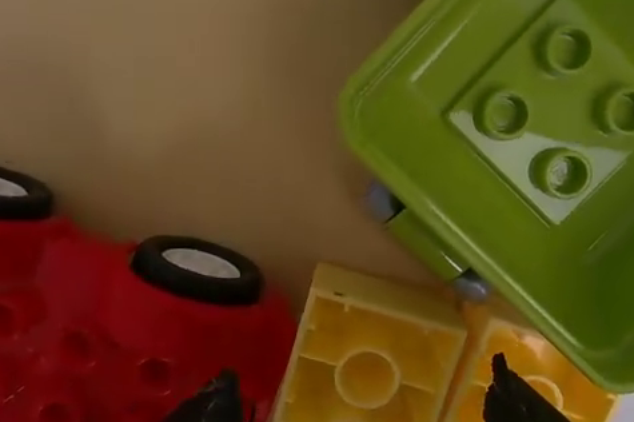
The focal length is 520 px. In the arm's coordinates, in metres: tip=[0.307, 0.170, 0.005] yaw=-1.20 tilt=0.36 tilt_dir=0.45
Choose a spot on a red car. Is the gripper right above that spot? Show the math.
Red car: at (82, 353)
Where the gripper would land: (362, 386)
Offset right in the picture ≈ -0.055 m
Offset up in the picture ≈ 0.007 m
Picture right, in the arm's axes = (cos(yaw), sin(yaw)) = (cos(-1.20), sin(-1.20)) = (0.362, -0.932)
Picture up, in the arm's axes = (-sin(yaw), cos(yaw)) = (0.932, 0.362)
Move = offset right × picture right + offset up × picture up = -0.055 × (0.362, -0.932) + 0.007 × (0.932, 0.362) = (-0.013, 0.054) m
Goal = tip + move = (0.307, 0.170) + (-0.013, 0.054) = (0.294, 0.224) m
Distance to move = √((-0.013)² + 0.054²) = 0.056 m
Lined up (within 0.02 m)? 0.056 ≥ 0.02, so no
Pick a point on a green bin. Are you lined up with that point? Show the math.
Green bin: at (561, 159)
Where the gripper would land: (362, 386)
Offset right in the picture ≈ 0.037 m
Offset up in the picture ≈ 0.043 m
Picture right, in the arm's axes = (cos(yaw), sin(yaw)) = (cos(-1.20), sin(-1.20)) = (0.362, -0.932)
Picture up, in the arm's axes = (-sin(yaw), cos(yaw)) = (0.932, 0.362)
Move = offset right × picture right + offset up × picture up = 0.037 × (0.362, -0.932) + 0.043 × (0.932, 0.362) = (0.053, -0.019) m
Goal = tip + move = (0.307, 0.170) + (0.053, -0.019) = (0.360, 0.151) m
Distance to move = √(0.053² + (-0.019)²) = 0.056 m
Lined up (within 0.02 m)? 0.056 ≥ 0.02, so no
